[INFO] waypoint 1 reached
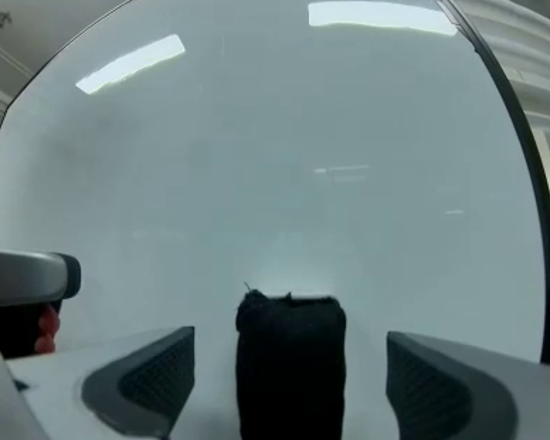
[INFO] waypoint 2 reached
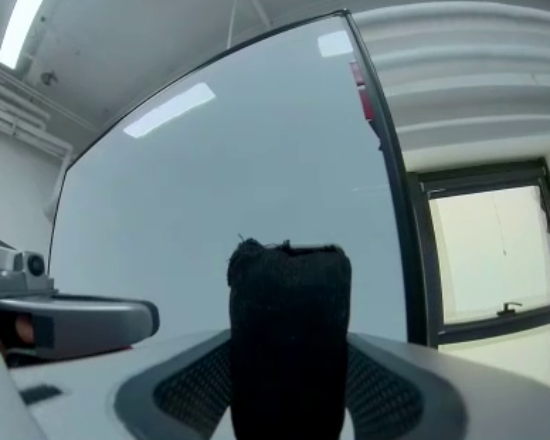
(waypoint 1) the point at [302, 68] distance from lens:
169 millimetres.
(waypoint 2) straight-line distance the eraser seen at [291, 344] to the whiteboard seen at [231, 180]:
269 millimetres.
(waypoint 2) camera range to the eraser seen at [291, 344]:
84 millimetres.
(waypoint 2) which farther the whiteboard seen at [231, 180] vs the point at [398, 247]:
The whiteboard seen at [231, 180].
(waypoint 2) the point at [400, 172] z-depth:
215 millimetres.
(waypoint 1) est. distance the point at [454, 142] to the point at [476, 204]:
53 millimetres.
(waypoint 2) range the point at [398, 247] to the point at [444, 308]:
1290 millimetres.
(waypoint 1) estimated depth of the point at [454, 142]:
131 millimetres.
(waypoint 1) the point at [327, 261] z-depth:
136 millimetres.
